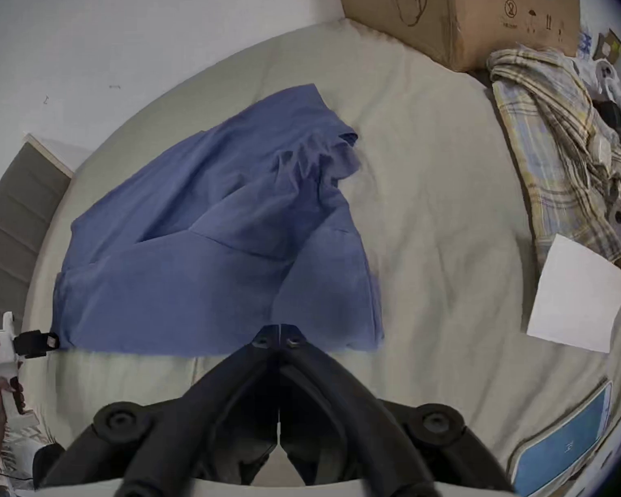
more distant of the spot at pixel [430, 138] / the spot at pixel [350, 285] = the spot at pixel [430, 138]
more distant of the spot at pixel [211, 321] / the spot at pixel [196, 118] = the spot at pixel [196, 118]
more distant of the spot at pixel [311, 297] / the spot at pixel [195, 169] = the spot at pixel [195, 169]
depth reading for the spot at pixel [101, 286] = 19cm
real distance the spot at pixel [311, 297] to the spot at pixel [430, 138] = 22cm
